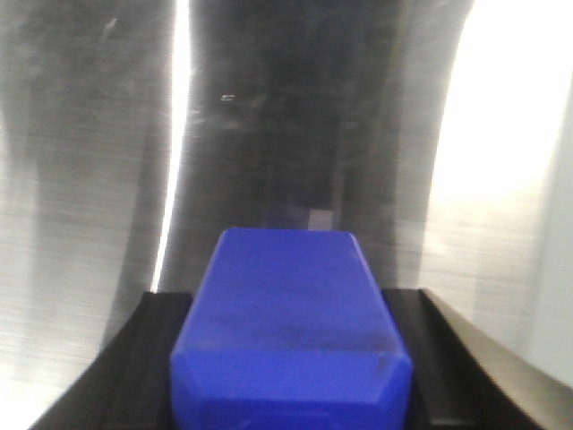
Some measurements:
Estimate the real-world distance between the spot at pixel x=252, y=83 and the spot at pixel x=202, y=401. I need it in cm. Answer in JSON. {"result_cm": 17.0}
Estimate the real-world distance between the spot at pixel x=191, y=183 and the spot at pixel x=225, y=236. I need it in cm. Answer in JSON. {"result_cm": 9.8}
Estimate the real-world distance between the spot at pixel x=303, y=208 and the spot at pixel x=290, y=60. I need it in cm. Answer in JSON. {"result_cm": 7.1}
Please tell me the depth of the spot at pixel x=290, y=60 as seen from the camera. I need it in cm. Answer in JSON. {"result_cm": 21.1}
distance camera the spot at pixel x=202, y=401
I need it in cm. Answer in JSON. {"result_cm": 6.8}
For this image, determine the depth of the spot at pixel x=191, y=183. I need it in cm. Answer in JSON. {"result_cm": 21.4}
